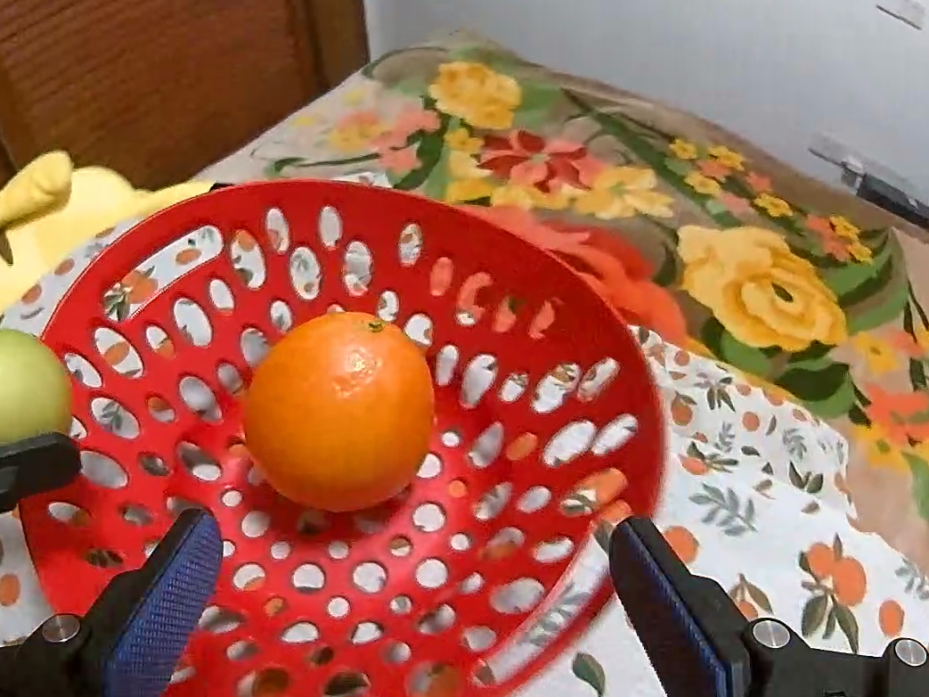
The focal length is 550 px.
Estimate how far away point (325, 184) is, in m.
0.26
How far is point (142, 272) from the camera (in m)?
0.37
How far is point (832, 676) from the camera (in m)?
0.06
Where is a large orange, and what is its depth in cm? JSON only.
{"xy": [342, 410], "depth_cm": 19.8}
